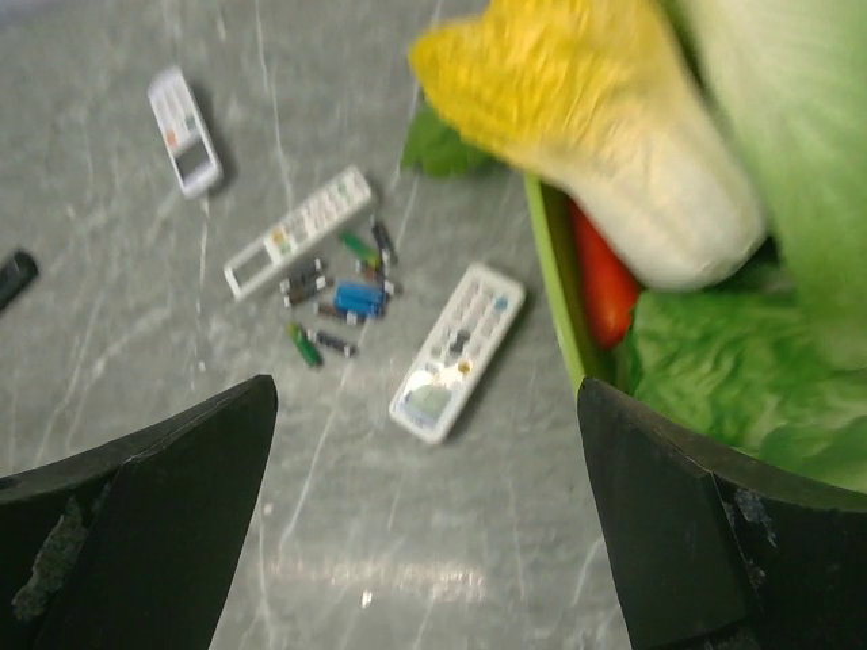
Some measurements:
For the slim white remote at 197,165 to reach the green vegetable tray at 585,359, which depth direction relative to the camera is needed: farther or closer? Closer.
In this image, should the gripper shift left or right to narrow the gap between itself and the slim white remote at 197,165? Left.
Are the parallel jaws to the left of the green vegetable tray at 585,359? Yep.
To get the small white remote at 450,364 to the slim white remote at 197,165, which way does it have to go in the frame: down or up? Up.
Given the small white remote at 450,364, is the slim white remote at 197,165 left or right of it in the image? Left.
